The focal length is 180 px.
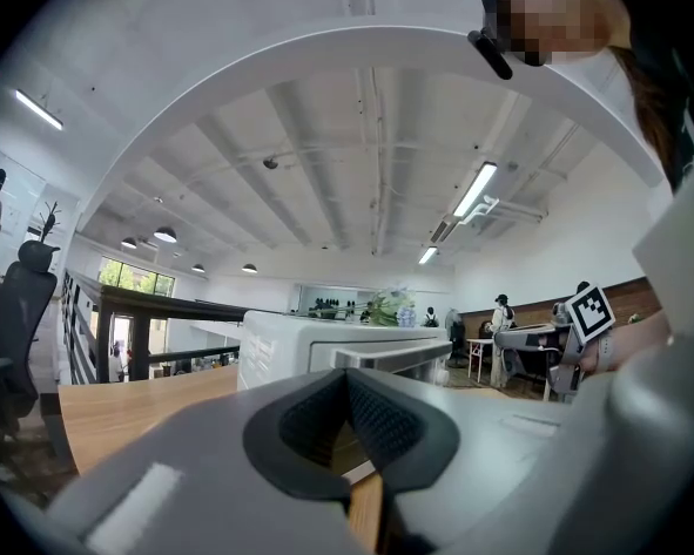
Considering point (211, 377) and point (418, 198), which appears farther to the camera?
point (418, 198)

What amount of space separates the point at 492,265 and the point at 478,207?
211.7 centimetres

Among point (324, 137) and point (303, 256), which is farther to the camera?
point (303, 256)

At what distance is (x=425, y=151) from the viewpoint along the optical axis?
2271 mm

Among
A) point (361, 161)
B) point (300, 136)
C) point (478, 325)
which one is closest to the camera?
point (300, 136)

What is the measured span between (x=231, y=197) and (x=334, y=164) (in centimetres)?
293.0

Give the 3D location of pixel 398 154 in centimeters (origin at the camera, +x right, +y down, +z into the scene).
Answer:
(81.6, -195.3, 242.9)

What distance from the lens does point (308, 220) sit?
5.043 metres

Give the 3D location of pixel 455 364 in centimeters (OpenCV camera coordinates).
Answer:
(273.4, 217.8, 378.1)

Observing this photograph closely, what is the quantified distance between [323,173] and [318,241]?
3293 millimetres

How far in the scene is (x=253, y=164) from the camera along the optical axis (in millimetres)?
3012

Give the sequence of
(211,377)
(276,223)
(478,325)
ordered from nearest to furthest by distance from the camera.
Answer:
(211,377) → (478,325) → (276,223)

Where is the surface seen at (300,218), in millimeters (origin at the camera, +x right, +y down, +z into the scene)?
(-1378, -1739, 4990)

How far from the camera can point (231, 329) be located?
21.270 feet

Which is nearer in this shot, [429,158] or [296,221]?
[429,158]

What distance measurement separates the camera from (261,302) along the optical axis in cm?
567.0

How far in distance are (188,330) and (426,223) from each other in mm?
9890

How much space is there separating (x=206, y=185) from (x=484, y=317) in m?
7.594

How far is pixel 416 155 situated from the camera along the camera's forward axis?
2.374m

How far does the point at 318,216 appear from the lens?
4.736m

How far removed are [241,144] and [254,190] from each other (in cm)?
112.2

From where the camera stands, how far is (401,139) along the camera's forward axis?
215.8 cm

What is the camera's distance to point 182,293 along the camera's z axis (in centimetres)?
545.5
